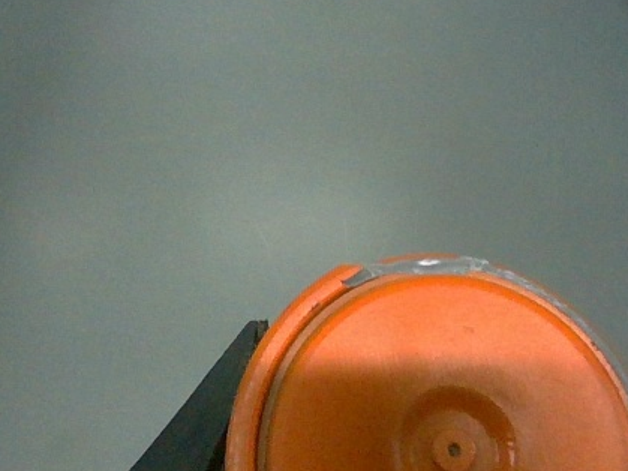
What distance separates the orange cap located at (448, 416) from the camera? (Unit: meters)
0.064 m.
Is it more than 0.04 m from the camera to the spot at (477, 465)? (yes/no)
Yes.
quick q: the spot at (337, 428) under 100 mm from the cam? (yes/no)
Yes.
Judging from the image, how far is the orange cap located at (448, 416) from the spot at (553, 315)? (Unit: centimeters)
1.7 cm.
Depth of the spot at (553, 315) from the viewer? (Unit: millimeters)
67 mm.
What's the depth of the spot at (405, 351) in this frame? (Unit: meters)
0.066 m.
